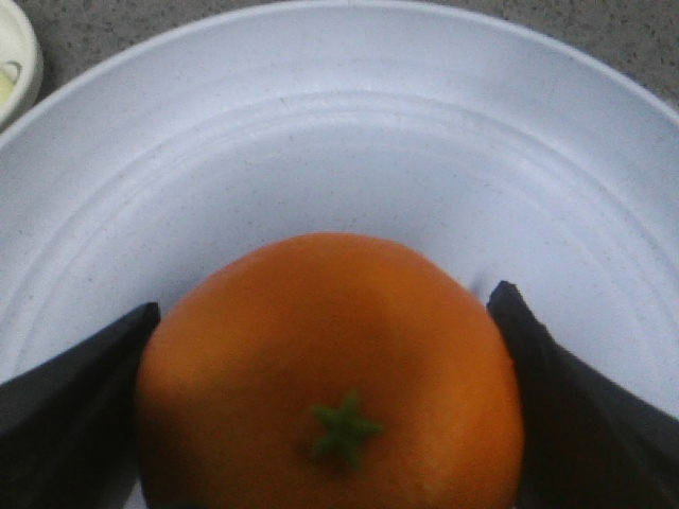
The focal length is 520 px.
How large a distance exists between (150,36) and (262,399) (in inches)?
5.90

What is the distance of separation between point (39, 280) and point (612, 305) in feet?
0.495

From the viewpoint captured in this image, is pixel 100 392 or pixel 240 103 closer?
pixel 100 392

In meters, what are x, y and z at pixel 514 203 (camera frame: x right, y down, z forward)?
(0.050, -0.008, 0.150)

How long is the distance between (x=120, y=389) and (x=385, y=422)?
0.044m

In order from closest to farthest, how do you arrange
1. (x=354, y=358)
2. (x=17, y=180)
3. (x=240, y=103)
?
1. (x=354, y=358)
2. (x=17, y=180)
3. (x=240, y=103)

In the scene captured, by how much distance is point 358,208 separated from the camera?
15.3 cm

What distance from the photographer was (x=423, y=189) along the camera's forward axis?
0.154m

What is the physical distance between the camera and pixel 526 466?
9.3cm

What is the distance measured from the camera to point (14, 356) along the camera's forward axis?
5.23 inches

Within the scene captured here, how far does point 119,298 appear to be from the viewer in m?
0.140

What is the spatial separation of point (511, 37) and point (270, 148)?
7.5cm

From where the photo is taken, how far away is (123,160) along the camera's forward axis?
143 mm

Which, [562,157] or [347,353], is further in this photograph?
[562,157]

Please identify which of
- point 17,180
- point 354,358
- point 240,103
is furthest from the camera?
point 240,103

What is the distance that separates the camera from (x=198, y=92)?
0.479 ft

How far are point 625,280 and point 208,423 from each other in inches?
4.62

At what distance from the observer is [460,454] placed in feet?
0.243

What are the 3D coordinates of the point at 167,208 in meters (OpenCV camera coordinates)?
(-0.049, -0.006, 0.146)

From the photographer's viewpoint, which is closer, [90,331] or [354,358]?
[354,358]

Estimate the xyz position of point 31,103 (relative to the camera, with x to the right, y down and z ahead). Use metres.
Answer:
(-0.095, -0.039, 0.162)

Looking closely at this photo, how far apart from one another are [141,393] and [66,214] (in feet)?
0.245

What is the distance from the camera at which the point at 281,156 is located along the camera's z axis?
0.503 feet
